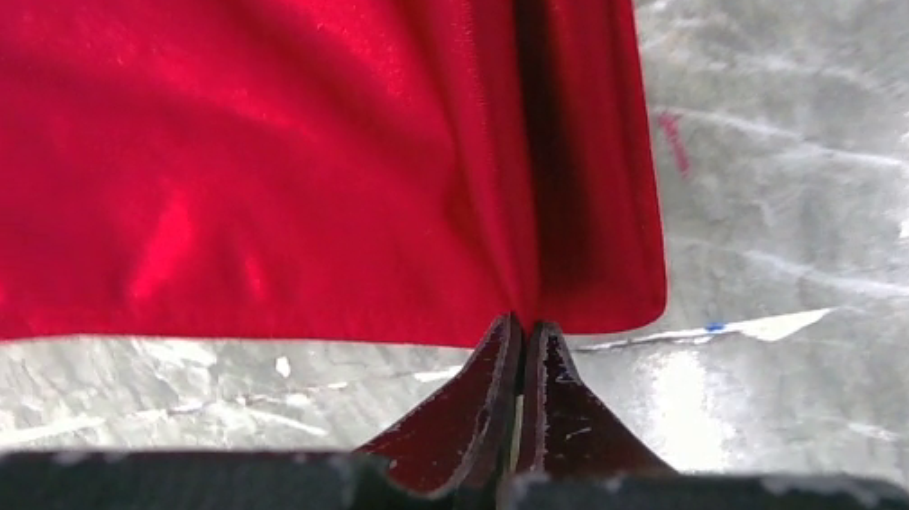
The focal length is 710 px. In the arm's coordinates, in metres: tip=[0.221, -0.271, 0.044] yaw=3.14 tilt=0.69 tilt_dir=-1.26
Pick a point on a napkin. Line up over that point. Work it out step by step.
Napkin: pixel (257, 71)
Spot straight below the gripper: (564, 303)
Offset right in the picture ≈ -0.082 m
Offset up in the picture ≈ 0.056 m
Picture right, in the arm's axes = (cos(yaw), sin(yaw)) = (cos(3.14), sin(3.14)) = (-1.000, 0.002)
Picture up, in the arm's axes = (-sin(yaw), cos(yaw)) = (-0.002, -1.000)
Move = offset right × picture right + offset up × picture up = -0.082 × (-1.000, 0.002) + 0.056 × (-0.002, -1.000) = (0.082, -0.056) m
New position = tip + move = (0.221, -0.271) + (0.082, -0.056) = (0.303, -0.327) m
Length of the move = √(0.082² + (-0.056)²) = 0.099 m
Lined up already (within 0.02 m)? 0.099 ≥ 0.02, so no
